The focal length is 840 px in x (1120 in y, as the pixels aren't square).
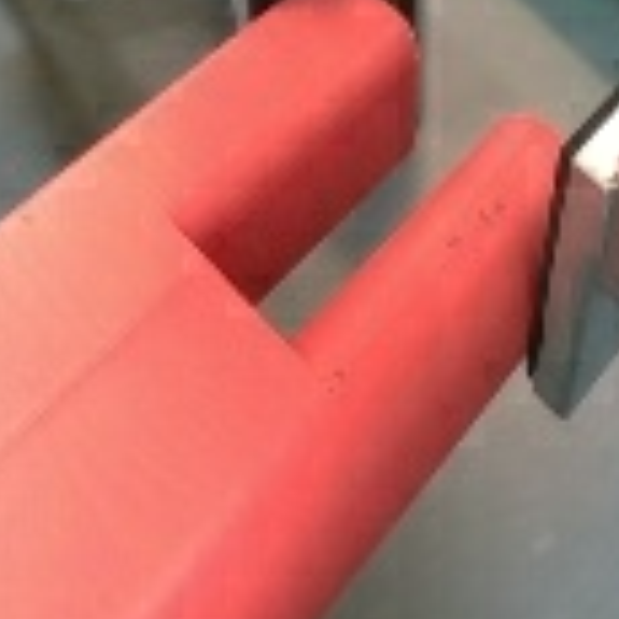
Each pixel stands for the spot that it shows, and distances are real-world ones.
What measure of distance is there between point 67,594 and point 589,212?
7.6cm

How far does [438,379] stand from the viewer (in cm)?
12.0

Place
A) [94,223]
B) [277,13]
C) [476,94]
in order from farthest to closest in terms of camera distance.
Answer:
1. [476,94]
2. [277,13]
3. [94,223]

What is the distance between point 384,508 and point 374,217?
167 millimetres

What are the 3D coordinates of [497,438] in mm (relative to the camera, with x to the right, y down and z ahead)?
(53, 27, 232)

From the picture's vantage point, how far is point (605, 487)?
22.1 centimetres

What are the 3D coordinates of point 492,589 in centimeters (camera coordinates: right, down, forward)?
(4.7, 5.4, 21.0)

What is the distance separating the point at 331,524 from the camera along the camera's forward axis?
4.32 inches

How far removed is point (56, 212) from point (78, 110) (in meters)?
0.137

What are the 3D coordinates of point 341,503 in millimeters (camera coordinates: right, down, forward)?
(4, 19, 111)

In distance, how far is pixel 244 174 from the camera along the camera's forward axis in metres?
0.136

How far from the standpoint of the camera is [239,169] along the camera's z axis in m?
0.136

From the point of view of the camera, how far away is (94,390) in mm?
113

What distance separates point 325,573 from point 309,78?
66 millimetres

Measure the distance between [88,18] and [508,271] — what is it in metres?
0.243

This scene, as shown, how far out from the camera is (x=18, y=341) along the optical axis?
117 mm

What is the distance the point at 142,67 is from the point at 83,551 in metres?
0.232

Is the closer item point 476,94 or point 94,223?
point 94,223

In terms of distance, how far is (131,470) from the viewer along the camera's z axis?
4.22 inches

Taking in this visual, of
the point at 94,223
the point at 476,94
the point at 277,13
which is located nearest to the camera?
the point at 94,223

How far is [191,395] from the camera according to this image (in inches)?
4.45

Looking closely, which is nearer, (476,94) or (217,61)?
(217,61)
